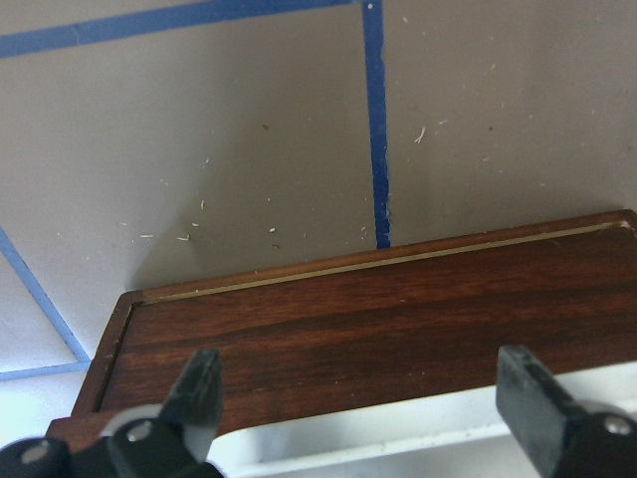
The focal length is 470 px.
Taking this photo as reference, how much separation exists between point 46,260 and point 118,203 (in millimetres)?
70

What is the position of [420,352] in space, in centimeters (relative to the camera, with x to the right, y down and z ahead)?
(5.0, 6.1, 24.7)

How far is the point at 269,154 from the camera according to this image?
266 millimetres

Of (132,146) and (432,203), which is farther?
(432,203)

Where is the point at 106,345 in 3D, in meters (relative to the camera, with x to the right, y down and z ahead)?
(-0.133, 0.065, 0.281)

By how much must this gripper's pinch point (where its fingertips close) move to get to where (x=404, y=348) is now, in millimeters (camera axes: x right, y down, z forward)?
(30, 21, 91)

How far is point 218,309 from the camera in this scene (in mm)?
293

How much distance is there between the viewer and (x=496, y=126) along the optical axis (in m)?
0.266

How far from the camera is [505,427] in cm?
20.1

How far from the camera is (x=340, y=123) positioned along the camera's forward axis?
25.8cm

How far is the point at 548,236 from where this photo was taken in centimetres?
30.4

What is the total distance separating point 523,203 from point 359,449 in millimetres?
186

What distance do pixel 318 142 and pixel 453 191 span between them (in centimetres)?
9.1

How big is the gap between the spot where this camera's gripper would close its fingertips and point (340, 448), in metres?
0.076

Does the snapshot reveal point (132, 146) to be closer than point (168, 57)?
No

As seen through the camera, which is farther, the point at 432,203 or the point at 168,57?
the point at 432,203

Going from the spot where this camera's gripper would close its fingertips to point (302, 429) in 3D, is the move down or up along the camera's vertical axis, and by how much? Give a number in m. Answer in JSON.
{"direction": "down", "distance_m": 0.050}

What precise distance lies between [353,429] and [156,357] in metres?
0.126

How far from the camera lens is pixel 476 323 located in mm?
259

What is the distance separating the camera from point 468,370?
0.234 m

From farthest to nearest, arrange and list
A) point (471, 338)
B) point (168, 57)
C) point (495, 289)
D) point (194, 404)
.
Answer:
point (495, 289) → point (471, 338) → point (168, 57) → point (194, 404)

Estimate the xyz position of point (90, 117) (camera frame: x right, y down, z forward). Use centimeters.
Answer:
(-12.5, -6.4, 24.5)

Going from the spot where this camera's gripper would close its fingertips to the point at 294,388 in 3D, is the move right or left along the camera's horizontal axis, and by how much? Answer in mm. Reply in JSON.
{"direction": "left", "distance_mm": 28}

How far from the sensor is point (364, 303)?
281mm

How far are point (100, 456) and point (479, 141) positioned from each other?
0.797ft

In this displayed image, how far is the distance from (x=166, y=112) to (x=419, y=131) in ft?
0.455

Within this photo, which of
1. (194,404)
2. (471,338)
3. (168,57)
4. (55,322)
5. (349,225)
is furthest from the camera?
(55,322)
